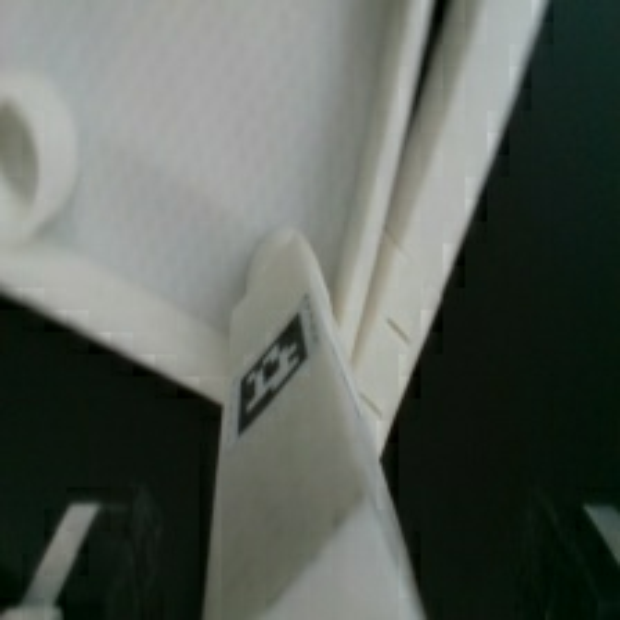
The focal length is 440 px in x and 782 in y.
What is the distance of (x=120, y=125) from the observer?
172 mm

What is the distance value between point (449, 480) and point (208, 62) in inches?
6.20

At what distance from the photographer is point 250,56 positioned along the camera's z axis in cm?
17.4

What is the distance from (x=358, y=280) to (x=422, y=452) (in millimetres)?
73

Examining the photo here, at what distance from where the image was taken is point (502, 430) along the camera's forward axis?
0.22 meters

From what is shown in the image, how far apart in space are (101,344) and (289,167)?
0.09 meters

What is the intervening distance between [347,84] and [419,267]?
2.03 inches

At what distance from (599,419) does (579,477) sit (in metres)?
0.02

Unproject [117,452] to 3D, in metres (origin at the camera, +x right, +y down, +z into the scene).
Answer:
(-0.088, 0.037, 0.197)

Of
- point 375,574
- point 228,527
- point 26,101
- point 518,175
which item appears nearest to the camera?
point 375,574

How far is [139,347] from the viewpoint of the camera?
0.17 meters

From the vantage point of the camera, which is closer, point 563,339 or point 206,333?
point 206,333

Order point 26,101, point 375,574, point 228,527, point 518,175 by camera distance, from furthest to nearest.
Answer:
point 518,175
point 26,101
point 228,527
point 375,574

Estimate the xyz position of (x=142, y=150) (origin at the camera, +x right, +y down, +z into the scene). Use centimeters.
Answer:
(-6.8, -3.5, 17.5)

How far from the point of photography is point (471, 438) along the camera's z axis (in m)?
0.22

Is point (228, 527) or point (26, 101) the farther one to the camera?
point (26, 101)

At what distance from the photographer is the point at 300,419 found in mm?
94

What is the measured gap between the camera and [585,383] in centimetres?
22.0

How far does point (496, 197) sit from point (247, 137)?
0.367ft

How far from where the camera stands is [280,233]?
7.25 inches

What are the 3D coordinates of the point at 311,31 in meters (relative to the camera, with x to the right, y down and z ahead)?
(-0.001, -0.061, 0.175)

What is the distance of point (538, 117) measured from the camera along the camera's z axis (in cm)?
19.5
